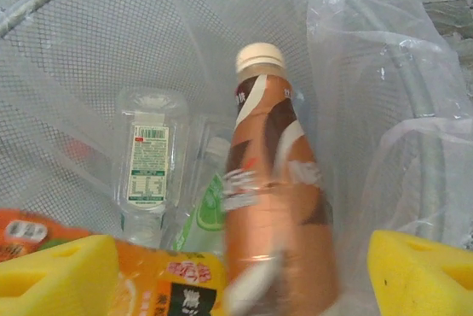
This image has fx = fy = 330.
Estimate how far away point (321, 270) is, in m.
0.149
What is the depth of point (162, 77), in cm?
28.1
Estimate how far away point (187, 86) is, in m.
0.286
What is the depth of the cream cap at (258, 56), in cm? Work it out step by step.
Real size ≈ 3.0 cm
Endpoints: (236, 59), (281, 54)
Apparent size = √((281 − 236)² + (59 − 54)²) = 45 px
Depth = focal length × real size ÷ apparent size = 330 × 3.0 ÷ 45 = 22.0 cm
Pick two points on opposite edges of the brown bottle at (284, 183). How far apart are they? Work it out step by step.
Real size ≈ 4.9 cm
Endpoints: (227, 186), (319, 182)
Apparent size = √((319 − 227)² + (186 − 182)²) = 92 px
